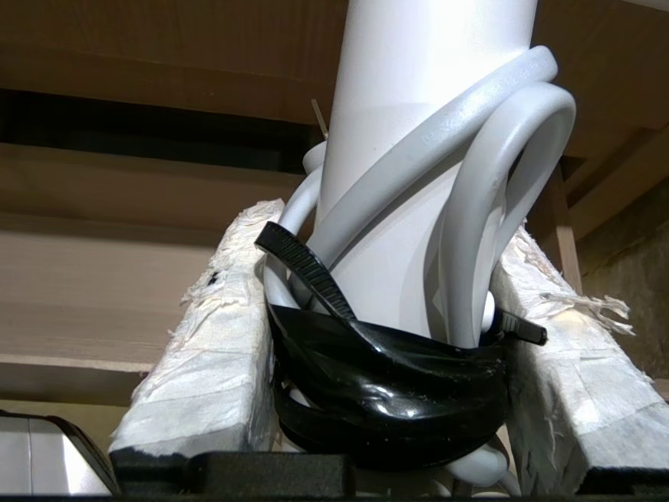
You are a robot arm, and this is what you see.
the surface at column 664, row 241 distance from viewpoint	21.1 inches.
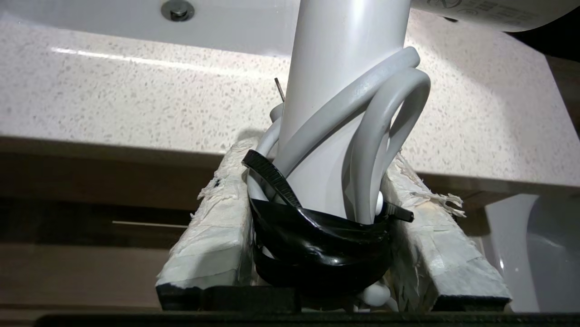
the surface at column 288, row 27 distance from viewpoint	20.9 inches.
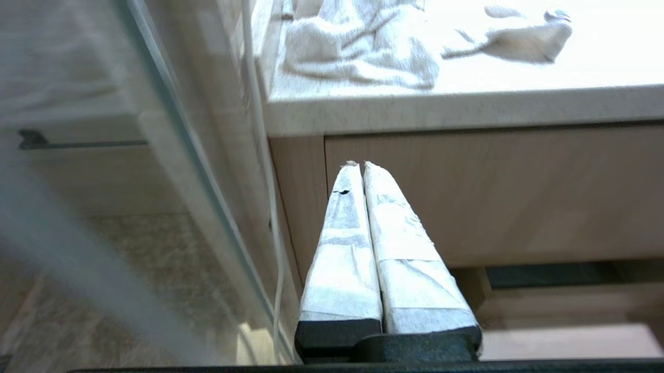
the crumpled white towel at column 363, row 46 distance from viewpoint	12.6 inches.
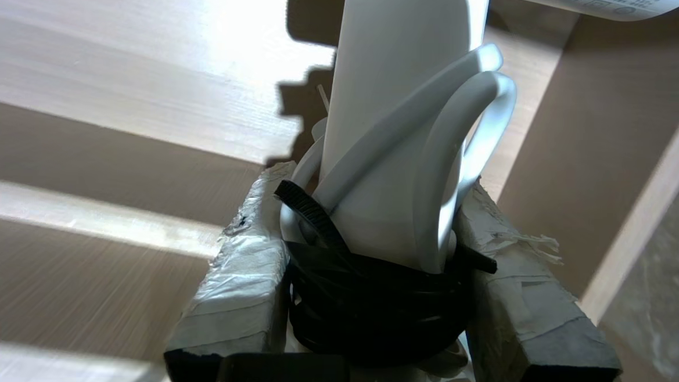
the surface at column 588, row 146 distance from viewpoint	9.8 inches.
